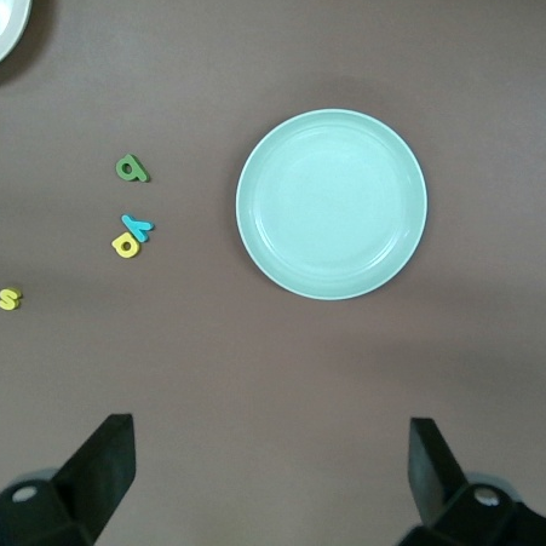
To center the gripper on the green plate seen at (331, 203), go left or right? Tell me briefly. right
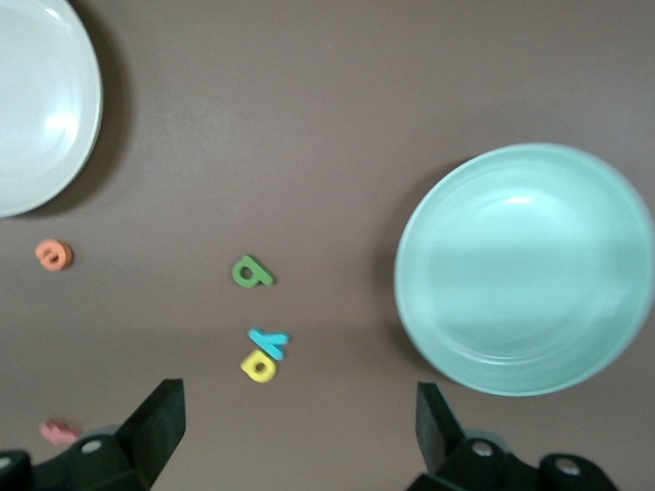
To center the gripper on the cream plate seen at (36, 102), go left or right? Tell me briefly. left
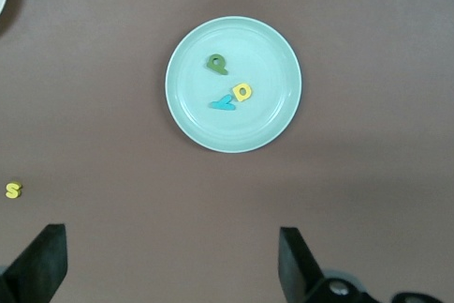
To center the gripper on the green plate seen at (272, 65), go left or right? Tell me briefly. right
